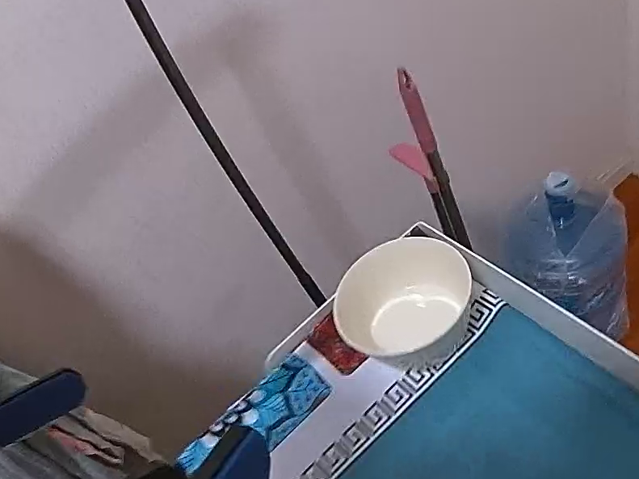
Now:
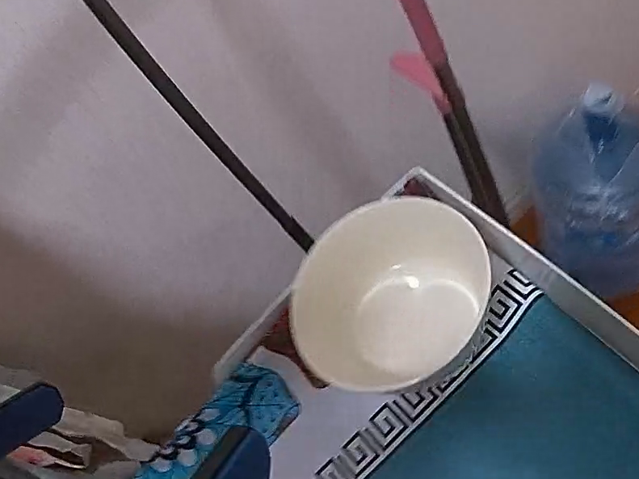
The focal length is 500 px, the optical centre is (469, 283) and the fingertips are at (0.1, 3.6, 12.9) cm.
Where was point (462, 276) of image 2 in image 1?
[454, 295]
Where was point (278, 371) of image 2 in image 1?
[313, 364]
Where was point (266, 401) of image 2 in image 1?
[303, 387]
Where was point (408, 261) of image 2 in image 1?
[416, 283]
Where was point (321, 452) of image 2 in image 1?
[347, 419]
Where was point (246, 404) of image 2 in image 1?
[286, 389]
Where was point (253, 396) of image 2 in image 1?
[293, 383]
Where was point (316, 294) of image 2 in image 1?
[351, 301]
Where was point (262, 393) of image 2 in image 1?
[300, 381]
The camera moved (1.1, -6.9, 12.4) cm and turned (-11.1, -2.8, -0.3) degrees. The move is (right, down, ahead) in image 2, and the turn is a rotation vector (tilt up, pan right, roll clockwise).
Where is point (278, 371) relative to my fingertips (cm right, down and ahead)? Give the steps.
Match in image 1: (313, 364)
Lens distortion: significant, but it mostly cancels in the depth
Without the rotation = (313, 364) rotated by (11.1, 2.8, 0.3) degrees = (341, 265)
Shift in y = 265 − 371 = -106 px
Pixels from centre = 265 − 283 = -18 px
Depth = (focal length × move down − pixels from centre × move ahead) / shift = (500 × (-6.9) − (-18) × 12.4) / (-106) = (-3450 − (-223.2)) / (-106) = -3226.8 / (-106) = 30.4 cm
Right of the camera ≈ -12.5 cm
Down from the camera ≈ 5.7 cm
From the fingertips = (right, down, depth) − fingertips = (-12.5, 5.7, 30.4) − (0.1, 3.6, 12.9) = (-12.6, 2.1, 17.5) cm
Would the fingertips close on that exact spot? no
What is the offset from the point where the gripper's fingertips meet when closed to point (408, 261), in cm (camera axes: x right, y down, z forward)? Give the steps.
Match in image 1: (416, 283)
Lens distortion: small
Without the rotation = (416, 283) rotated by (11.1, 2.8, 0.3) degrees = (440, 185)
Shift in y = 185 − 261 = -76 px
Pixels from centre = 185 − 283 = -98 px
Depth = (focal length × move down − pixels from centre × move ahead) / shift = (500 × (-6.9) − (-98) × 12.4) / (-76) = (-3450 − (-1215.2)) / (-76) = -2234.8 / (-76) = 29.4 cm
Right of the camera = (x − centre x) × depth / focal length = (408 − 469) × 29.4 / 500 = -3.6 cm
Down from the camera = (y − centre y) × depth / focal length = (261 − 283) × 29.4 / 500 = -1.3 cm
From the fingertips = (right, down, depth) − fingertips = (-3.6, -1.3, 29.4) − (0.1, 3.6, 12.9) = (-3.7, -4.9, 16.5) cm
Would the fingertips close on that exact spot? no
